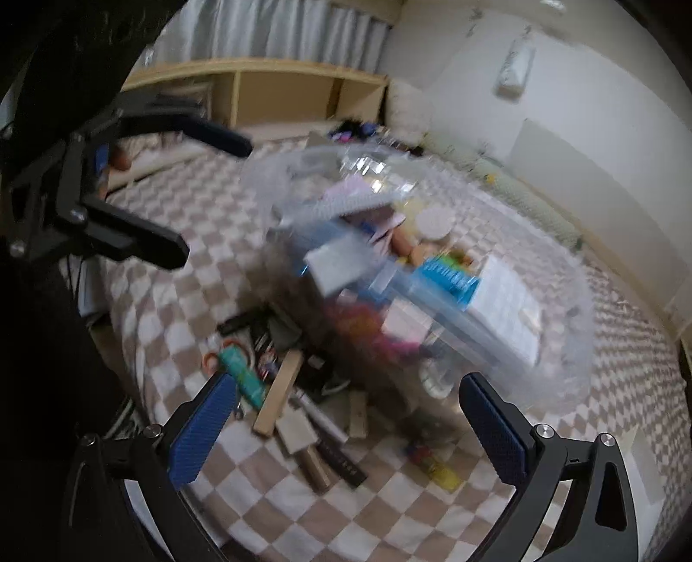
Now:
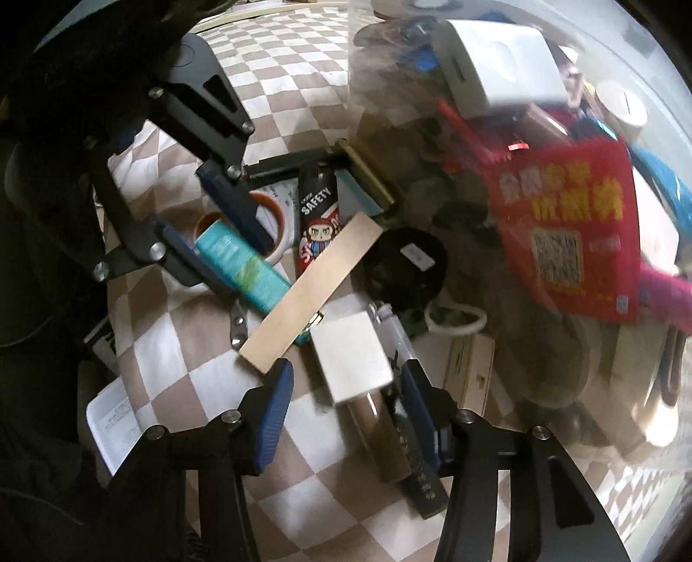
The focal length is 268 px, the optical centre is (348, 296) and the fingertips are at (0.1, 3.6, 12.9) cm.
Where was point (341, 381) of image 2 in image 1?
[292, 444]
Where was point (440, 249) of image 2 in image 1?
[328, 354]
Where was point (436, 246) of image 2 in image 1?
[325, 354]
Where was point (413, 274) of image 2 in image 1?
[315, 372]
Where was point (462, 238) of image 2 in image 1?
[338, 346]
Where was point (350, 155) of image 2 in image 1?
[273, 309]
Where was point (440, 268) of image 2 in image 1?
[329, 364]
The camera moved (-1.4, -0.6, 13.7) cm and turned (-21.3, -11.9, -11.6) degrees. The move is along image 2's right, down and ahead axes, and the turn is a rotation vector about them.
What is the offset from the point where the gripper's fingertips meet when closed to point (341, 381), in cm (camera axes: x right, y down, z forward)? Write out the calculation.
Same point in image 1: (292, 444)
Lens distortion: too large to triangulate
Depth by eye ~ 12.5 cm
Right of the camera = (x - centre x) * depth / focal length = (341 - 348) * 12.5 / 268 = -0.3 cm
Down from the camera = (y - centre y) * depth / focal length = (381 - 296) * 12.5 / 268 = 4.0 cm
Offset = (right, down, depth) - fingertips = (-0.3, 4.0, 12.5) - (0.1, 3.6, 12.9) = (-0.4, 0.4, -0.4) cm
Between the fingers? yes
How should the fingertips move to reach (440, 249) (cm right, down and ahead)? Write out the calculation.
Same point in image 1: (328, 354)
Lens distortion: too large to triangulate
Depth by eye ~ 16.1 cm
Right of the camera ~ 5.8 cm
Down from the camera ~ -3.0 cm
Offset = (right, down, depth) - fingertips = (5.8, -3.0, 16.1) - (0.1, 3.6, 12.9) = (5.7, -6.6, 3.2) cm
Between the fingers? no
